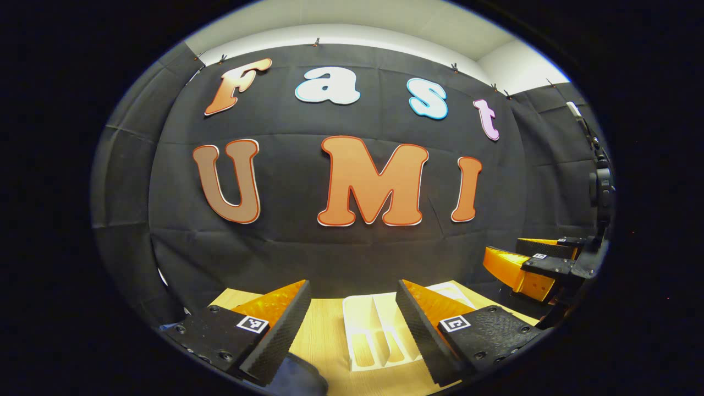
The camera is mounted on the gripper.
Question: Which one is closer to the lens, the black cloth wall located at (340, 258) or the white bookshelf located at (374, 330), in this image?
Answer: The white bookshelf

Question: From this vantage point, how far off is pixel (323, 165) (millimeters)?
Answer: About 524 millimeters

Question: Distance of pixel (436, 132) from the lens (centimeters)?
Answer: About 55.8 centimeters

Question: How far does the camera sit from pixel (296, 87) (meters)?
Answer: About 0.485 meters

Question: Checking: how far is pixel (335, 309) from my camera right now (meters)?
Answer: About 0.560 meters

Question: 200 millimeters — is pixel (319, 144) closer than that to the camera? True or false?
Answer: False

